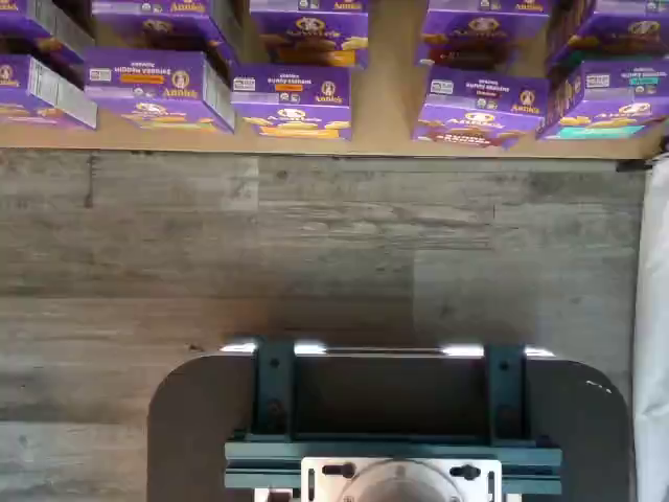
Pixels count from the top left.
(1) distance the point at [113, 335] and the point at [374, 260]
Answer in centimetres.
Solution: ~43 cm
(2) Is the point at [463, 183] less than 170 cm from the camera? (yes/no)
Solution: Yes.
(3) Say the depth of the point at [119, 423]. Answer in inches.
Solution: It's about 39 in away.
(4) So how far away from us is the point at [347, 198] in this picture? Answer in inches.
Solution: The depth is 39 in.
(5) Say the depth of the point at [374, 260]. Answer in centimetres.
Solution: Roughly 99 cm from the viewpoint.
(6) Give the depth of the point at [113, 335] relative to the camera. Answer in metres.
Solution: 1.00 m.
